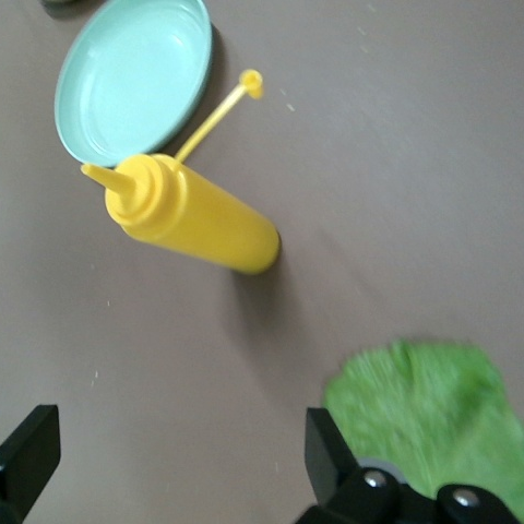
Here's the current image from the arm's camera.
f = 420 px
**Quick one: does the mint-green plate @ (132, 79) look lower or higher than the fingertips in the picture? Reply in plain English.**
In the picture, the mint-green plate @ (132, 79) appears higher than the fingertips.

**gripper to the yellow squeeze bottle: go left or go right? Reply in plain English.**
For the yellow squeeze bottle, it's left.

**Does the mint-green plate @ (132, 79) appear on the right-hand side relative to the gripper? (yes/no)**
No.

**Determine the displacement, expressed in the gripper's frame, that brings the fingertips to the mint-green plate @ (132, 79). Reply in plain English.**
Shift 0.073 metres to the left, 0.221 metres up and 0.309 metres forward.

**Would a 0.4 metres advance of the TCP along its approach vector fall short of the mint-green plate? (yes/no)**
No.

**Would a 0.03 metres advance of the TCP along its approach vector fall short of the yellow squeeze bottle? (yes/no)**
Yes.

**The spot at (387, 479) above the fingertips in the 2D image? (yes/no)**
No.

